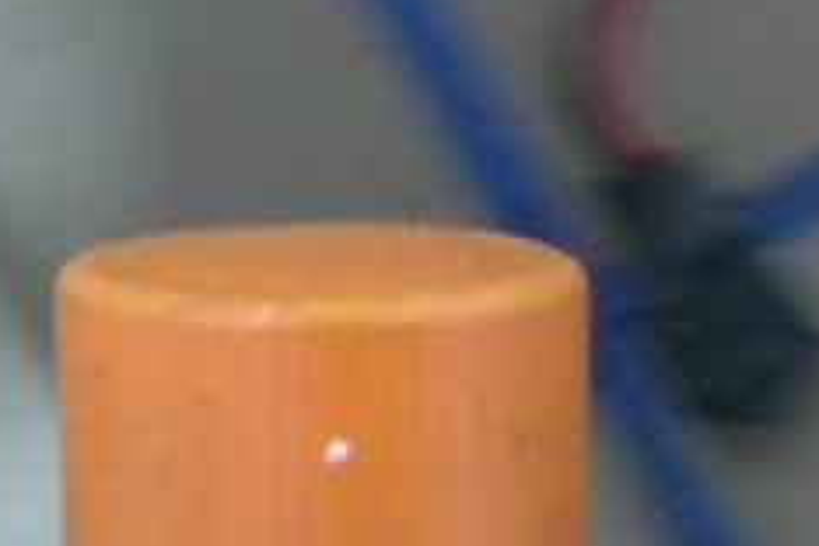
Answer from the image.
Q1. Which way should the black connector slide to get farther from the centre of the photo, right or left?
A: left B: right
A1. B: right

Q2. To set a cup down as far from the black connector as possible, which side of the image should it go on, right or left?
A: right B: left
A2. B: left

